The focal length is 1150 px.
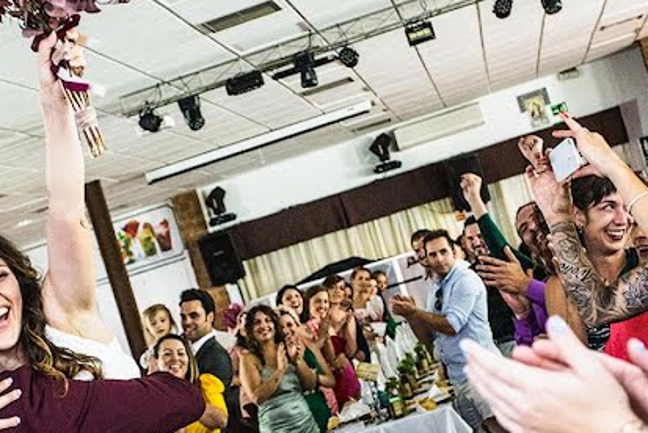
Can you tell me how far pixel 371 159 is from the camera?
55.3 feet

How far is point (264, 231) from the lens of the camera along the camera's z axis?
16.9 meters

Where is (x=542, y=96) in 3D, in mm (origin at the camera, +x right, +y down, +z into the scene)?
(3049, -1668, 16417)

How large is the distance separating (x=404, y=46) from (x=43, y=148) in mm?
3449

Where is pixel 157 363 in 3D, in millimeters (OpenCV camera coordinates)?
(-910, 802, 6198)

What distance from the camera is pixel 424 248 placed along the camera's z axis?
6.43 m

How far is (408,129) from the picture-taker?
16182mm

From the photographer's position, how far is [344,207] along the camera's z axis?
54.9 ft

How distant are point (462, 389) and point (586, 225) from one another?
8.79 ft

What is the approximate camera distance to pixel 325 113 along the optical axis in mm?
13396

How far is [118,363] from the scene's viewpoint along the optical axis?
7.45 ft

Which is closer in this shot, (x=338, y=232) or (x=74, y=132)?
(x=74, y=132)

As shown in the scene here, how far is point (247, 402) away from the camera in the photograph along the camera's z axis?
24.5ft

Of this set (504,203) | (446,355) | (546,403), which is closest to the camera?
(546,403)

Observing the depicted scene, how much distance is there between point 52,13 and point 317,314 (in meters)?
6.21

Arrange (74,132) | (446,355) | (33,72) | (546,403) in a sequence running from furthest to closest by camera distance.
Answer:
(33,72)
(446,355)
(74,132)
(546,403)

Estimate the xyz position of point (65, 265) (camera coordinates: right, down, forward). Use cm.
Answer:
(-50, 9, 219)

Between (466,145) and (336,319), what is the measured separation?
8937 millimetres

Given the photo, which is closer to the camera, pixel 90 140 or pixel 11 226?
pixel 90 140

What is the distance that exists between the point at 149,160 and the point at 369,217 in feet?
15.5

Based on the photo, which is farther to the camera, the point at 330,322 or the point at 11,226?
the point at 11,226

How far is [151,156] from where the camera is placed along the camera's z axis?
1251 cm

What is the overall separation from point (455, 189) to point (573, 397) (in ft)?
50.3
